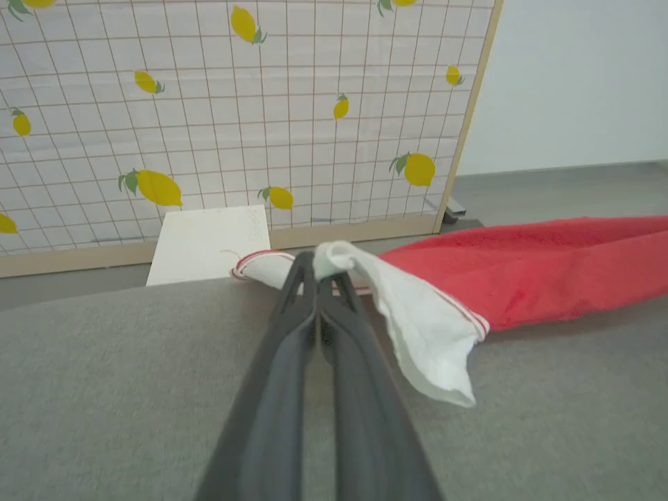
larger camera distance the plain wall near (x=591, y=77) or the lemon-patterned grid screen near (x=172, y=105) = The plain wall
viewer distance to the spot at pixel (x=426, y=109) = 741 mm
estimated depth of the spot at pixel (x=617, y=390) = 216 mm
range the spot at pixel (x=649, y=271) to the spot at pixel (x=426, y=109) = 589 mm
